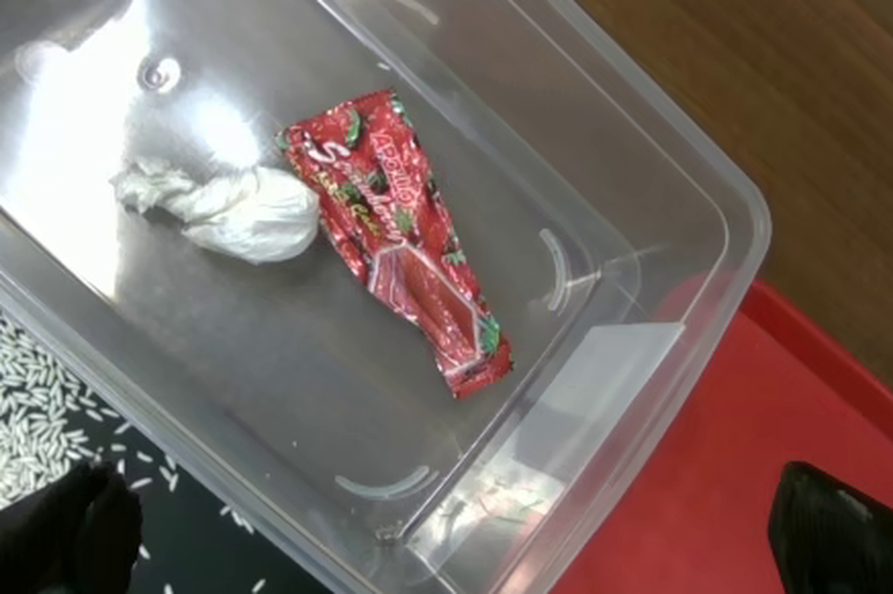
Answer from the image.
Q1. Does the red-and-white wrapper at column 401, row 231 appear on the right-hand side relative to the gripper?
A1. no

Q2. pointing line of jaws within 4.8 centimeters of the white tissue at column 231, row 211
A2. no

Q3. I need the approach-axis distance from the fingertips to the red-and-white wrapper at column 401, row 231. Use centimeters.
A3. I'd say 18.9 centimeters.

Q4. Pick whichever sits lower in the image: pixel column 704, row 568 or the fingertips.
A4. In the image, pixel column 704, row 568 appears lower than the fingertips.

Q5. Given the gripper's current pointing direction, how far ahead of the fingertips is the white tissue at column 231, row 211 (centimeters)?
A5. I'd say 15.8 centimeters.

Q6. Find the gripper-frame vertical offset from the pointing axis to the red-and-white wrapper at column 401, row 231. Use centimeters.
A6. It's 4.0 centimeters down in the gripper's frame.

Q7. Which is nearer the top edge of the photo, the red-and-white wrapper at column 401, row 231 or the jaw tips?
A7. The red-and-white wrapper at column 401, row 231 is nearer the top of the photo than the jaw tips.

